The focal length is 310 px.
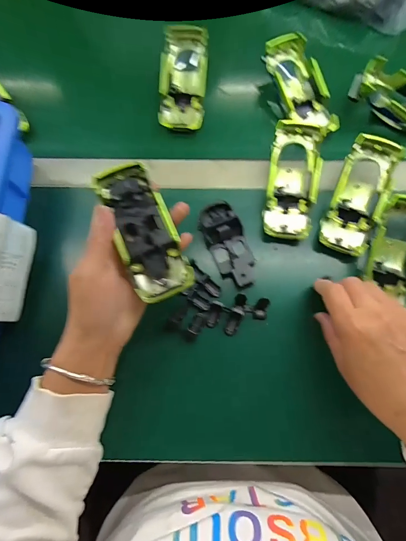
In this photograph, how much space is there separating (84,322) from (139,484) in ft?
0.78

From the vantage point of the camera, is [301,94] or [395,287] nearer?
[395,287]

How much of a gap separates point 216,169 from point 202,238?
101mm

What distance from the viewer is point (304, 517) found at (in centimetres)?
27.4

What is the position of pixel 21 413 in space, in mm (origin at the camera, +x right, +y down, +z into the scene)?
(-155, 121, 264)

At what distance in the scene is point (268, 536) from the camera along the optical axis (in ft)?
0.84

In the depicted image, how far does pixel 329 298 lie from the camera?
0.29 m

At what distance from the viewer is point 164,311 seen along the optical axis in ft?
1.11

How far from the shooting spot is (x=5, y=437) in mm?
254

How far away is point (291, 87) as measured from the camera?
427mm

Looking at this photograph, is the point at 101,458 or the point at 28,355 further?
the point at 28,355

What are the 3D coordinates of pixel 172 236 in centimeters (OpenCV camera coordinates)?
(-2.7, -3.1, 28.1)

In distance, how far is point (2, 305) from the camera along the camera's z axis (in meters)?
0.30

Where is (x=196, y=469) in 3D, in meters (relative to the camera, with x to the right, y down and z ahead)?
(-0.007, 0.232, 0.360)

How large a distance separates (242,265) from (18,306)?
0.24 m

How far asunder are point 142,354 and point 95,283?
0.335 feet

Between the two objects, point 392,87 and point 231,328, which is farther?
point 392,87

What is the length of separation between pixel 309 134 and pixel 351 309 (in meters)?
0.22

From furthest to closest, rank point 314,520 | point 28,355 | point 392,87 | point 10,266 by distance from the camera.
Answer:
point 392,87
point 28,355
point 10,266
point 314,520

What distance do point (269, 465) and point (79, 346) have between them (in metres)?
0.26

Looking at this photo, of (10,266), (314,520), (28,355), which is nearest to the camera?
(314,520)

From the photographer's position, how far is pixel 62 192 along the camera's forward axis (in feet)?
1.33

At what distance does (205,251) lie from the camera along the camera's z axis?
36.4 centimetres
